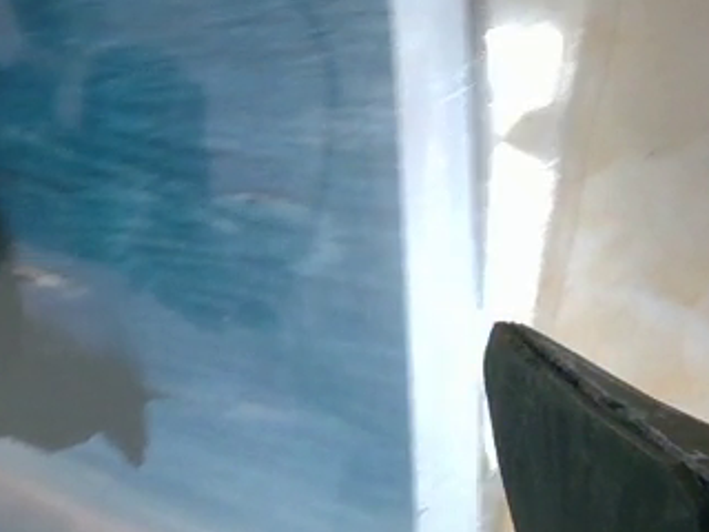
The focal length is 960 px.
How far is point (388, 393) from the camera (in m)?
0.226
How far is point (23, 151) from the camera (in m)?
0.291
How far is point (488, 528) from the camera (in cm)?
21.8
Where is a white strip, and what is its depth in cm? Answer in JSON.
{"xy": [435, 154], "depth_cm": 20.4}
